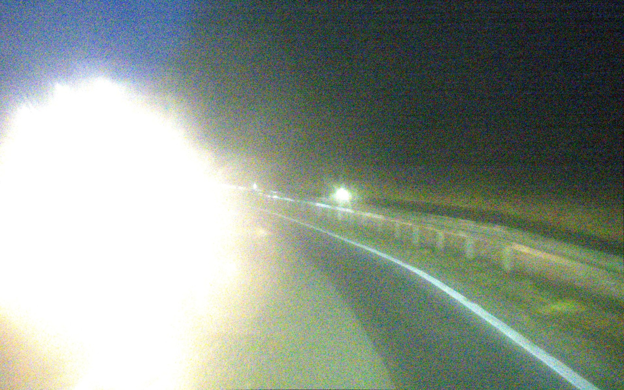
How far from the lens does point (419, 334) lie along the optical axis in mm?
11375

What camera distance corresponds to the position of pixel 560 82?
26167mm

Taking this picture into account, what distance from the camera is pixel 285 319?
41.1ft

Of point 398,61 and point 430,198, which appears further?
point 398,61

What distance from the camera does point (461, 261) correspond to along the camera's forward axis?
19.6 metres

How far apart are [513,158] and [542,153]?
66.1 inches

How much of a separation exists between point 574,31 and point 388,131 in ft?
66.1

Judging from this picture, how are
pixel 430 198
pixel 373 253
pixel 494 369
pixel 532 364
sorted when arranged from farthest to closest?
pixel 430 198, pixel 373 253, pixel 532 364, pixel 494 369

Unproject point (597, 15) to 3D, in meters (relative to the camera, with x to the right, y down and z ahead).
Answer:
(6.12, -3.72, 23.69)

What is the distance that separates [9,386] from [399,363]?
3.10m

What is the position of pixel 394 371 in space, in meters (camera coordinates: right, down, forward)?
(0.68, 1.45, 9.02)

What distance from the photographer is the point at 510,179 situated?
81.6 ft

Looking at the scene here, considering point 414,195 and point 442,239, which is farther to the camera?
point 414,195

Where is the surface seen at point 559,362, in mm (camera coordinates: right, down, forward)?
(2108, 1438, 9416)

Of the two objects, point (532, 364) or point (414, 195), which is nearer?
point (532, 364)

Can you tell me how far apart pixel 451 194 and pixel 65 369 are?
66.2 feet

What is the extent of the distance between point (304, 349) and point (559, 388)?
2683 mm

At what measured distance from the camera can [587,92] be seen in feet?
77.6

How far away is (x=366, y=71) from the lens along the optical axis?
156 ft

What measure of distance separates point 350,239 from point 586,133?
636cm

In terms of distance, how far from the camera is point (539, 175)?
2389 cm

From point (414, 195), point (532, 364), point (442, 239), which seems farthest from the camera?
point (414, 195)

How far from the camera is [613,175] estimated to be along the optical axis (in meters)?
20.9
